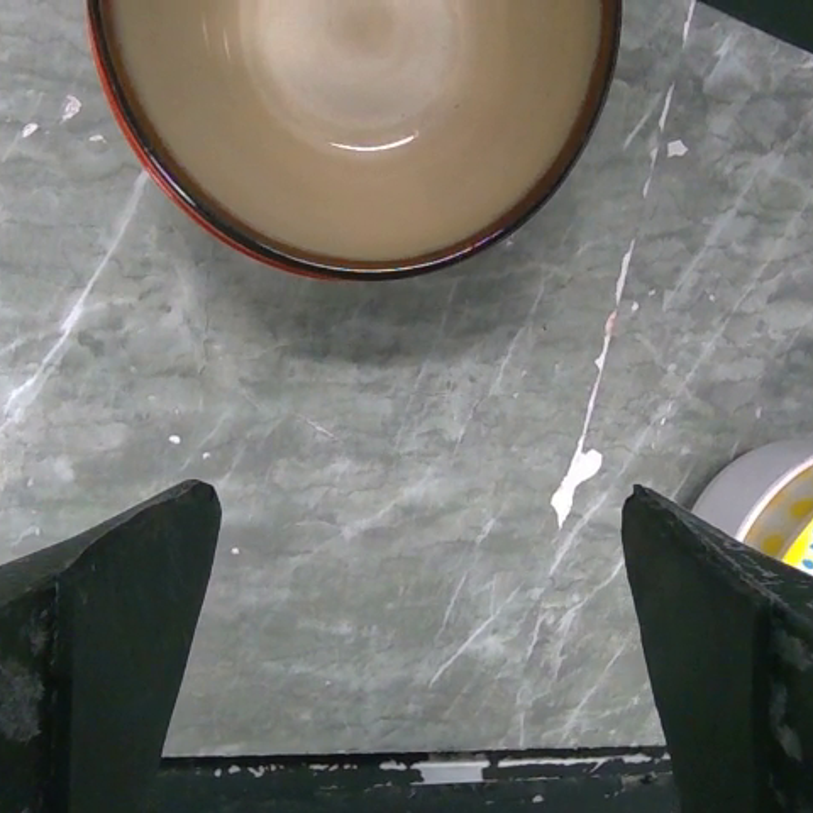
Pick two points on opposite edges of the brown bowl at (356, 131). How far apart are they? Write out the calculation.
Real size ≈ 10.2 cm
Edges: (127, 139), (586, 139)
Size in the image = 586 - 127 = 459 px
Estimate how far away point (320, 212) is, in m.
0.174
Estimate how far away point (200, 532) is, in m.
0.140
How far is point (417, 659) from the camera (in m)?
0.287
